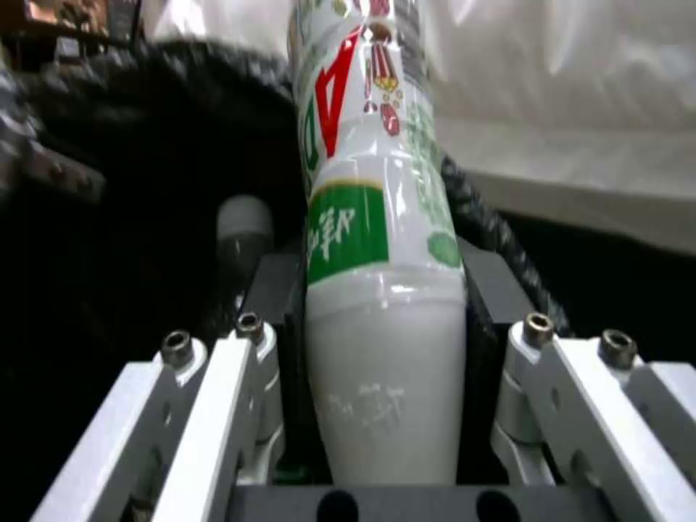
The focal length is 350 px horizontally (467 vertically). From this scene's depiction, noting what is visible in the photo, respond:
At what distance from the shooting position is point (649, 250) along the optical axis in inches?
12.43

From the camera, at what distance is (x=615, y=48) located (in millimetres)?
267

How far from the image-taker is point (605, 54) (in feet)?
0.89

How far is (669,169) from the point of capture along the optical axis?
0.887ft

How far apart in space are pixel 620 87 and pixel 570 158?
51 mm

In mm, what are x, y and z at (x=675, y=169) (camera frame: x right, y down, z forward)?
(251, -56, 268)

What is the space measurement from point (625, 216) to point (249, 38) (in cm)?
44.7

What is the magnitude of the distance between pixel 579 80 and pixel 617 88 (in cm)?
2.7

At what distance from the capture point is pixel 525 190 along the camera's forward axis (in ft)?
1.13

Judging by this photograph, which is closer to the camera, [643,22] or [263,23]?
[643,22]

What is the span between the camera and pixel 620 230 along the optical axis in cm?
32.1

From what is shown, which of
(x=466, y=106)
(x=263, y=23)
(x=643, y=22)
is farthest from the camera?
(x=263, y=23)

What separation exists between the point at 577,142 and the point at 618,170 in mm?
37

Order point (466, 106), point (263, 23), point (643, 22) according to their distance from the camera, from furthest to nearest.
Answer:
1. point (263, 23)
2. point (466, 106)
3. point (643, 22)

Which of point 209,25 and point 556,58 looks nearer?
point 556,58

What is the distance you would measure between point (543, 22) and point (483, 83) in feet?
0.19

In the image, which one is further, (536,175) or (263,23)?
(263,23)

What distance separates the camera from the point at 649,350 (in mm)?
339

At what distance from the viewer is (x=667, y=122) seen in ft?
0.85

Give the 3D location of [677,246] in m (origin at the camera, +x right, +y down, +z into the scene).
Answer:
(0.285, -0.012, 0.303)

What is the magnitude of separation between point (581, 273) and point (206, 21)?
0.54 metres

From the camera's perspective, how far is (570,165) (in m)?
0.30

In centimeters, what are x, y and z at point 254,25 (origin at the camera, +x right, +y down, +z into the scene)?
(-12.3, -23.0, 44.5)
